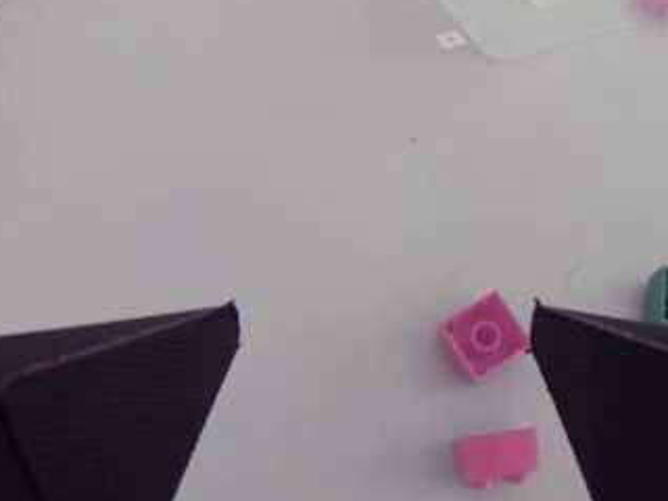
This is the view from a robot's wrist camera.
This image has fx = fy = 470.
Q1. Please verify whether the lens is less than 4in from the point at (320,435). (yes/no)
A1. No.

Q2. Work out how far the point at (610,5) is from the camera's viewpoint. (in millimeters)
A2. 270mm.

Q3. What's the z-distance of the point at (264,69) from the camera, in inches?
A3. 12.4in.

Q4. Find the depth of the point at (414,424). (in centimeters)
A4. 21.1cm.

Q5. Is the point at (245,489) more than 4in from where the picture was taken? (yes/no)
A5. Yes.

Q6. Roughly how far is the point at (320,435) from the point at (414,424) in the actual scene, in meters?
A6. 0.044m.

